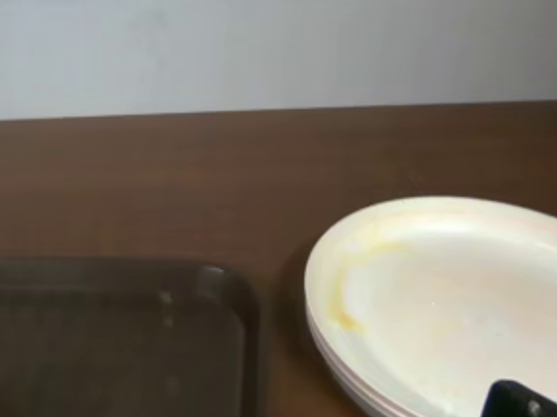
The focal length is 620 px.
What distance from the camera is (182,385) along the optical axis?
318mm

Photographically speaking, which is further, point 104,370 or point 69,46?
point 69,46

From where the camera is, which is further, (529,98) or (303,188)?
(529,98)

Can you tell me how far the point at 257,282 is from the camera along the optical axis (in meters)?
0.394

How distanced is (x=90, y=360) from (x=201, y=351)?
6.1 cm

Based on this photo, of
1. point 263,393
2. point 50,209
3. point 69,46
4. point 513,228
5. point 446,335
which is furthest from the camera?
point 69,46

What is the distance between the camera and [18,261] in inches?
15.19

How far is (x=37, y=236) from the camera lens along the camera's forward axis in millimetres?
434

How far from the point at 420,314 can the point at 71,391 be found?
19.2cm

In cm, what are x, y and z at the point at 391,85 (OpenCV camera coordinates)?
(10.7, -12.1, 62.5)

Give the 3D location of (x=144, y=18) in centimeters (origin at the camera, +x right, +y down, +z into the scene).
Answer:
(-12.7, -18.1, 57.0)

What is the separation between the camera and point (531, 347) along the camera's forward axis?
1.129 ft

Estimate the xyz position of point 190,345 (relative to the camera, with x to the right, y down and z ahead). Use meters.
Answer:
(-0.050, 0.076, 0.344)

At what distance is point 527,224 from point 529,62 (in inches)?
10.97

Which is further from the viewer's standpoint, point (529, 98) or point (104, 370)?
point (529, 98)

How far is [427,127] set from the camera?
1.944 feet

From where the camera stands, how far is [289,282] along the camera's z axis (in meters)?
0.395

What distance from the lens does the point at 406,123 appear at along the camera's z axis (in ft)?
1.972

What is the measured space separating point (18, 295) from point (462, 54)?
0.457 m

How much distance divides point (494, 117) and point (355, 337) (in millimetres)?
347

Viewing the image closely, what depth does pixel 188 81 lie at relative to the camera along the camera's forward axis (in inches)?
23.95

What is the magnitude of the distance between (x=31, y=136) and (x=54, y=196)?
12.6 cm

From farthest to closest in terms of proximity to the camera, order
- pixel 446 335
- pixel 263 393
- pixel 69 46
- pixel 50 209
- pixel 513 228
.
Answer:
pixel 69 46, pixel 50 209, pixel 513 228, pixel 446 335, pixel 263 393
